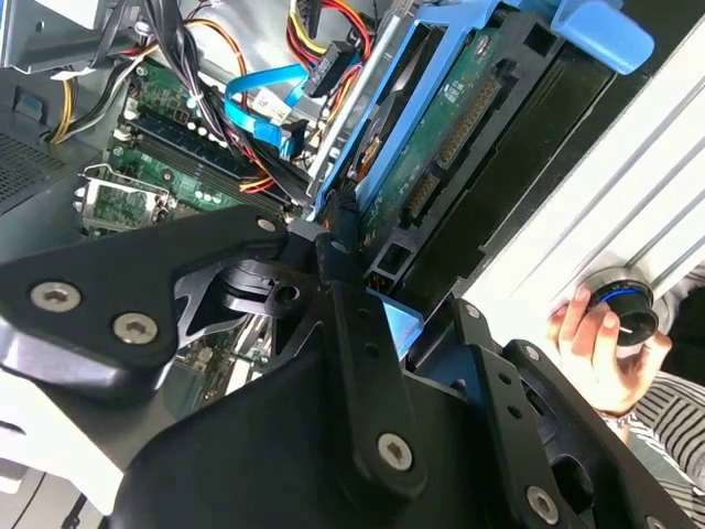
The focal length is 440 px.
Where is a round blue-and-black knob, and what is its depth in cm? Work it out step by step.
Position in the image: (624, 309)
Edge pixels: (610, 266), (632, 346)
Apparent size = sqrt((632 - 610)^2 + (346 - 266)^2) = 83 px
Physical size ≈ 7.9 cm
Distance from the camera = focal length * physical size / apparent size = 440 * 7.9 / 83 = 41.9 cm
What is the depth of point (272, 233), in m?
0.108
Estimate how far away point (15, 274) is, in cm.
6.5
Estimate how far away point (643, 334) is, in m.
0.414
